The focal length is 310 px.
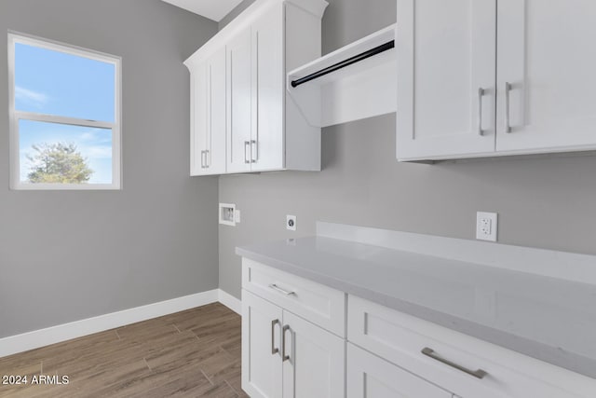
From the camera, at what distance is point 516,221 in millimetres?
1249

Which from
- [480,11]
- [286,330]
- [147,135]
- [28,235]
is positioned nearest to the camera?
[480,11]

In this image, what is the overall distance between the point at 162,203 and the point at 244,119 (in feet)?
4.47

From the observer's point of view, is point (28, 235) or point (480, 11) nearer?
point (480, 11)

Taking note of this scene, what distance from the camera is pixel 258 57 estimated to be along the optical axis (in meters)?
2.08

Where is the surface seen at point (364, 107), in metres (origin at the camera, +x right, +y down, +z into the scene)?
(0.40, -0.54, 1.82)

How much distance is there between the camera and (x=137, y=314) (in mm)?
2852

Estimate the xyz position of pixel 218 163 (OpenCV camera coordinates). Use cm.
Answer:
(-68, -30, 259)

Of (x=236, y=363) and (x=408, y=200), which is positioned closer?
(x=408, y=200)

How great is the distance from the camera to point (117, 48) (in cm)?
270

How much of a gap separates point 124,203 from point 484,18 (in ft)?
9.50

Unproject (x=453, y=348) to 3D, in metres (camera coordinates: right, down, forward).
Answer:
(0.43, 0.41, 0.85)

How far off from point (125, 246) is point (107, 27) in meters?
1.93

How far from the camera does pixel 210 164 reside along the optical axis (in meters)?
2.73

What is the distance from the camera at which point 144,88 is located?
2.85m

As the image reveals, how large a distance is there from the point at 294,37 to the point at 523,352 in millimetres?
1904

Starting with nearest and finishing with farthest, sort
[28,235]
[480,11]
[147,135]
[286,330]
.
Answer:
[480,11] → [286,330] → [28,235] → [147,135]

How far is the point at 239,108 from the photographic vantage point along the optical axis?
2283 mm

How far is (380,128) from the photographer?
1746 mm

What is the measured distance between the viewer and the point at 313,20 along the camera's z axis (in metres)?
2.01

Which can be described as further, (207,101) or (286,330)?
(207,101)

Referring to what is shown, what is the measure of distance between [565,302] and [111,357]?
2.71 metres

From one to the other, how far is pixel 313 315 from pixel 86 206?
7.65 feet
